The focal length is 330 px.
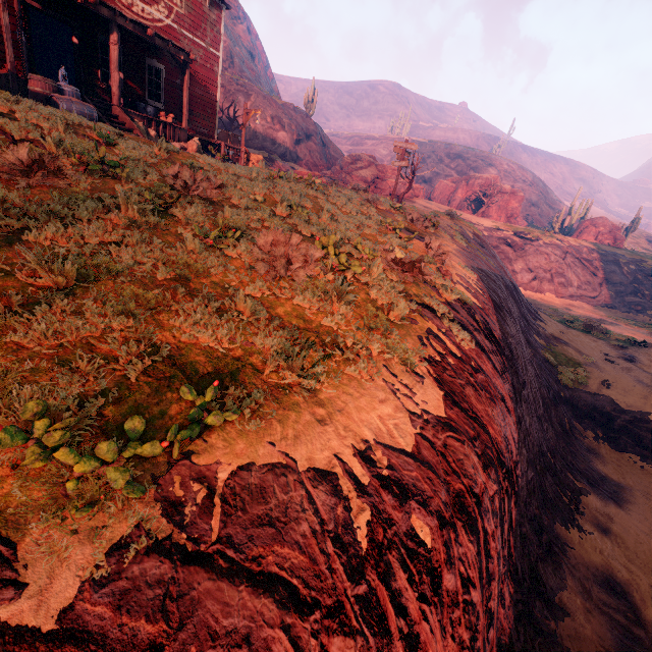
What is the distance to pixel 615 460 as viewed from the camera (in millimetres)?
12016

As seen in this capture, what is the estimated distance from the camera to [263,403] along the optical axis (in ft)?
11.3

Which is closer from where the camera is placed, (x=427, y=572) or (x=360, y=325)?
(x=427, y=572)

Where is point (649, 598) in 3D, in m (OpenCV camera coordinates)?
(7.35, 6.19, 7.41)

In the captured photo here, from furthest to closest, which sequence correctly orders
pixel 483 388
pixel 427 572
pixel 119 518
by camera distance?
pixel 483 388 > pixel 427 572 > pixel 119 518

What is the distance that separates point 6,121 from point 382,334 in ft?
26.2

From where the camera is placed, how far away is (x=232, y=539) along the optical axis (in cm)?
244

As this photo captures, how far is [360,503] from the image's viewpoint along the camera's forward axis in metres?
3.05

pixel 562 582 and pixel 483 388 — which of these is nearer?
pixel 483 388

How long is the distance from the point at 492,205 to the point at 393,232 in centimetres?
3612

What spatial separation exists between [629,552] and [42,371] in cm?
1294

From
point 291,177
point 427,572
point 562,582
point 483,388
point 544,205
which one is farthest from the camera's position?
point 544,205

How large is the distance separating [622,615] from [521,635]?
3385mm

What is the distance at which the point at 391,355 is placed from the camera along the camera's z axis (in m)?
4.95

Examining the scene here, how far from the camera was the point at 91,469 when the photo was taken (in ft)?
7.55

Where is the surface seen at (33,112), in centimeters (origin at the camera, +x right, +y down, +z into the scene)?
(-615, -448, 684)

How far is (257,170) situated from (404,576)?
1092cm

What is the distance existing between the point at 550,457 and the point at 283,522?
1052 cm

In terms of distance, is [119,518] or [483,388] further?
[483,388]

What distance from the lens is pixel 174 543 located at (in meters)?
2.29

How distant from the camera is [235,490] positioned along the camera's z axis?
268 cm

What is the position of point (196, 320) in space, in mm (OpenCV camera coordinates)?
(-1581, -68, 3967)

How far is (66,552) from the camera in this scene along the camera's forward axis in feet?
6.66
